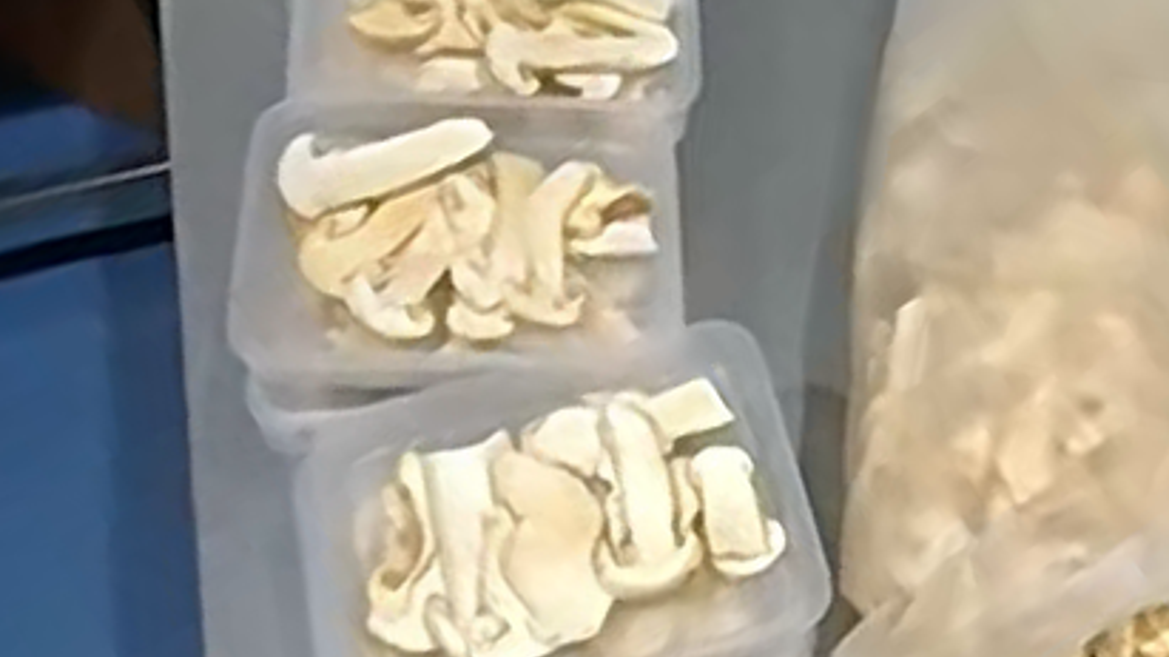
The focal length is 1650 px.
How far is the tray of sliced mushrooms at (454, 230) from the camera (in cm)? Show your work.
Endpoints: (232, 253), (681, 253)
Real size ≈ 19.6 cm
Apparent size = 681 − 232 = 449 px
Distance = focal length × real size ÷ apparent size = 1650 × 19.6 ÷ 449 = 72.0 cm
